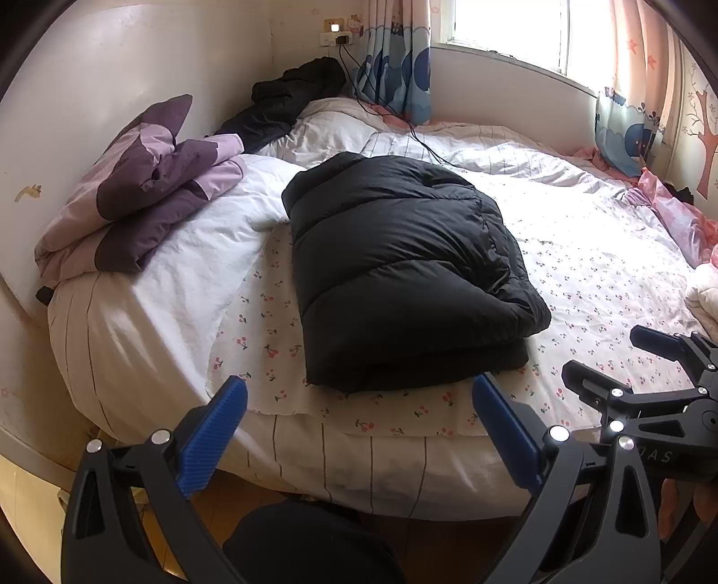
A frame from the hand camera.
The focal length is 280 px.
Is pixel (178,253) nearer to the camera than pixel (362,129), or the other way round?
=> pixel (178,253)
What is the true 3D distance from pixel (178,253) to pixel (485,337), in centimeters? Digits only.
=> 37.1
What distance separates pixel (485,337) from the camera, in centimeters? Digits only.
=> 22.5
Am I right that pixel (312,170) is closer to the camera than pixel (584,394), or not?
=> Nope.
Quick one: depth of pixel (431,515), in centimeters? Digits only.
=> 26.8
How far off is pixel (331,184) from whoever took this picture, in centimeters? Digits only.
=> 35.2
